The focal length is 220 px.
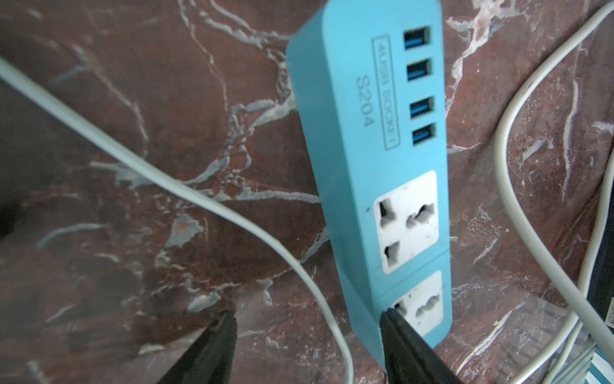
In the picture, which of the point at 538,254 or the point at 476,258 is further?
the point at 476,258

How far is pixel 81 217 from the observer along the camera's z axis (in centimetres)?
7.3

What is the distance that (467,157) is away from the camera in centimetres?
14.9

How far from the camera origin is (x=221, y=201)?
3.54 inches

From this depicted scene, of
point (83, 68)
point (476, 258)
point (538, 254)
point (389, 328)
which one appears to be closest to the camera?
point (83, 68)

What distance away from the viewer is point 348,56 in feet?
0.221

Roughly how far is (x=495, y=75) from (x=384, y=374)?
0.209 m

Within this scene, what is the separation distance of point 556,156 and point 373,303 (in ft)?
0.789

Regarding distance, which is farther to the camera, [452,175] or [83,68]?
[452,175]

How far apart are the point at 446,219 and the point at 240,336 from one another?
4.37 inches

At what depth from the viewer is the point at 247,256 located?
10.0 cm

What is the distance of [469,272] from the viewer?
18.2 cm

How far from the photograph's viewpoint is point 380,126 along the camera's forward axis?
3.05 inches

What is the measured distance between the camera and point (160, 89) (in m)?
0.074

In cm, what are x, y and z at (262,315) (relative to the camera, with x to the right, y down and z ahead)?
(-2.2, 5.7, 10.9)

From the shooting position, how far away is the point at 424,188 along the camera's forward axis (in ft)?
0.305

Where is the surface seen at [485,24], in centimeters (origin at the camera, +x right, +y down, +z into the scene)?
(10.5, -9.2, 13.0)

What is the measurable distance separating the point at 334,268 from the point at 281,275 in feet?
0.102

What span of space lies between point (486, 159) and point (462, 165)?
0.088 feet

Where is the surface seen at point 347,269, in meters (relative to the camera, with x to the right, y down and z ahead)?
(0.019, 0.035, 0.105)

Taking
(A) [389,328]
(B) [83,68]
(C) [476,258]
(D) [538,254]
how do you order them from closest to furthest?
(B) [83,68]
(A) [389,328]
(D) [538,254]
(C) [476,258]

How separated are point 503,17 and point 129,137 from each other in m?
0.207

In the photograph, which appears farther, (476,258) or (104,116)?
(476,258)
